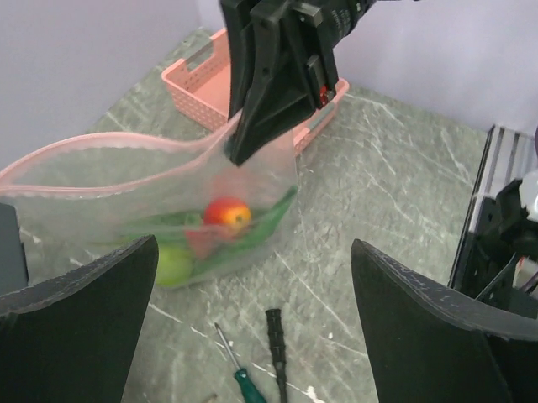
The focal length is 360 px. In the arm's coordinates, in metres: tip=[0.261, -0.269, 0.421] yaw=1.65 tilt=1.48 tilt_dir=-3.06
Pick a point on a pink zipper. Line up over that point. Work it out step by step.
Pink zipper: pixel (108, 137)
Going straight down, the gripper lands at: (257, 383)
Gap right in the picture ≈ -0.115 m
Gap up in the picture ≈ 0.124 m
Picture right, in the arm's axes = (cos(yaw), sin(yaw)) = (cos(1.65), sin(1.65)) = (-0.079, 0.997)
Picture up, in the arm's axes = (-sin(yaw), cos(yaw)) = (-0.997, -0.079)
Move = gap right * picture right + gap up * picture up = -0.115 * (-0.079, 0.997) + 0.124 * (-0.997, -0.079) = (-0.115, -0.124) m
Target = tip + move = (0.261, -0.269) + (-0.115, -0.124) = (0.146, -0.393) m
Length of the move = sqrt((-0.115)^2 + (-0.124)^2) = 0.169 m
Lined up already (within 0.02 m)? 0.169 >= 0.02, so no
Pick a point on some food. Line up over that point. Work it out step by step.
Food: pixel (225, 215)
Going straight down, the gripper lands at: (257, 383)
Gap right in the picture ≈ -0.038 m
Gap up in the picture ≈ 0.142 m
Picture right, in the arm's axes = (cos(yaw), sin(yaw)) = (cos(1.65), sin(1.65)) = (-0.079, 0.997)
Picture up, in the arm's axes = (-sin(yaw), cos(yaw)) = (-0.997, -0.079)
Move = gap right * picture right + gap up * picture up = -0.038 * (-0.079, 0.997) + 0.142 * (-0.997, -0.079) = (-0.139, -0.049) m
Target = tip + move = (0.261, -0.269) + (-0.139, -0.049) = (0.122, -0.318) m
Length of the move = sqrt((-0.139)^2 + (-0.049)^2) = 0.147 m
Lined up already (within 0.02 m)? 0.147 >= 0.02, so no
